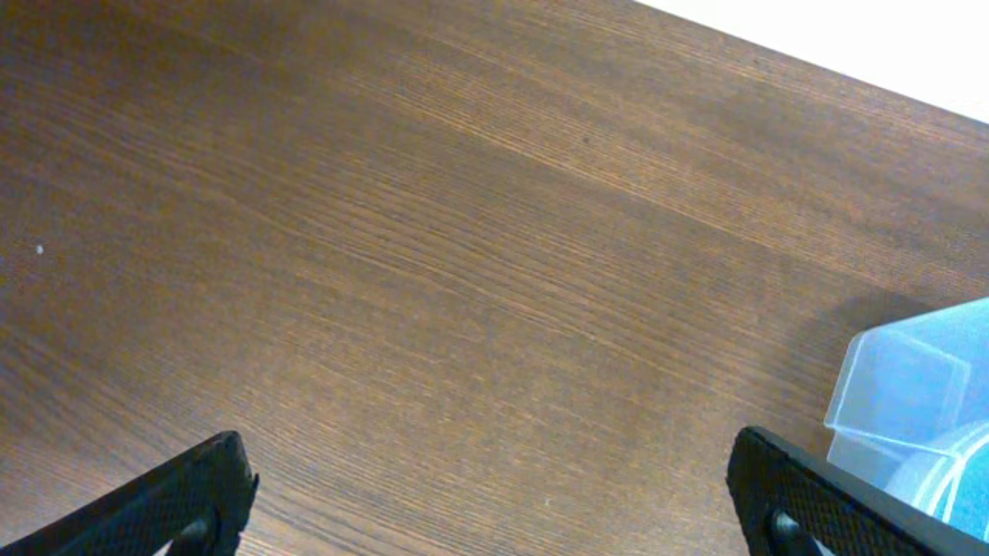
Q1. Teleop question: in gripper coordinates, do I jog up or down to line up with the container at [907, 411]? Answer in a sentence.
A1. Shift down.

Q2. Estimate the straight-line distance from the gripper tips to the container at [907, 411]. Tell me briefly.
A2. My estimate: 33.2cm.

